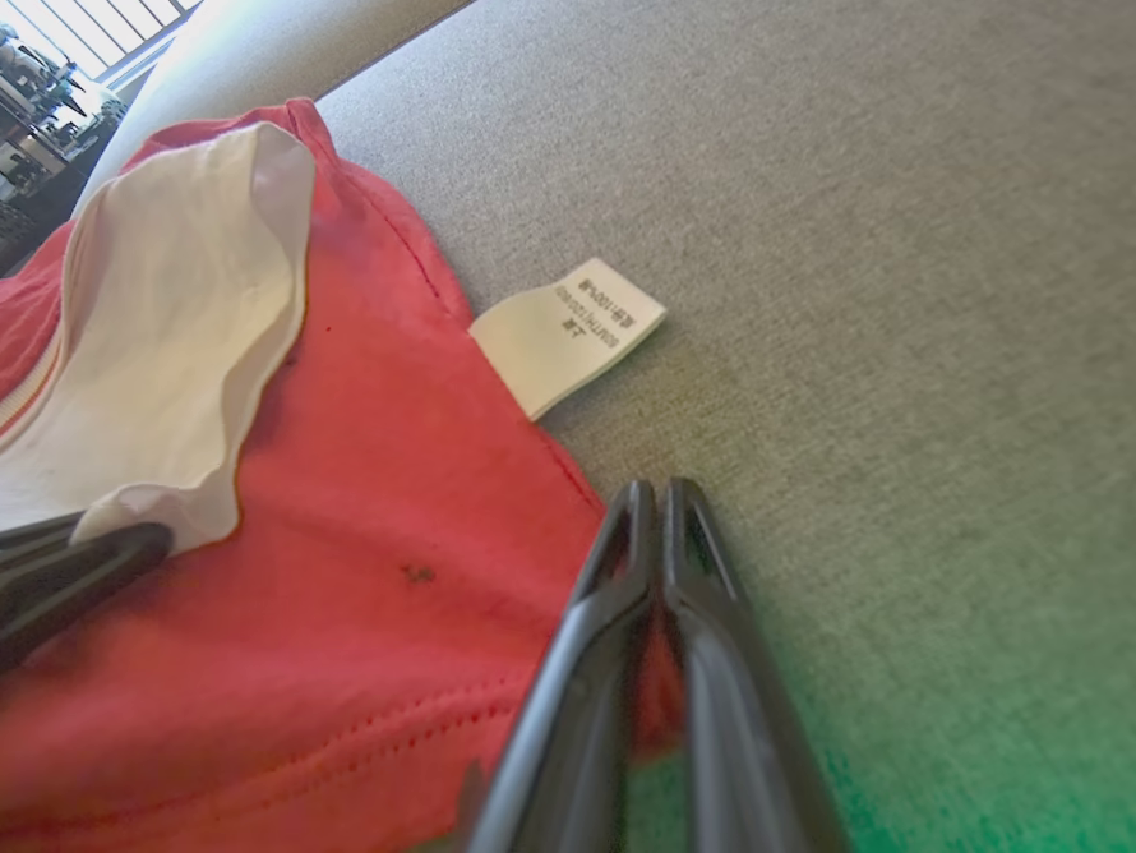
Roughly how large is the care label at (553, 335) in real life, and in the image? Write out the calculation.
Real size: about 3.0 cm
Endpoints: (500, 375), (628, 280)
Size in the image = sqrt((628 - 500)^2 + (375 - 280)^2) = 159 px
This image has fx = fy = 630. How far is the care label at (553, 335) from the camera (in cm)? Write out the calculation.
Distance from the camera = focal length * real size / size in the image = 630 * 3.0 / 159 = 11.9 cm
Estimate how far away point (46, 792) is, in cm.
10.0
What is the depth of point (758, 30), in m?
0.155
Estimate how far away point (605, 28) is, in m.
0.190
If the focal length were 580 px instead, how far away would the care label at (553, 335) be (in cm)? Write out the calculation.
Distance from the camera = focal length * real size / size in the image = 580 * 3.0 / 159 = 10.9 cm
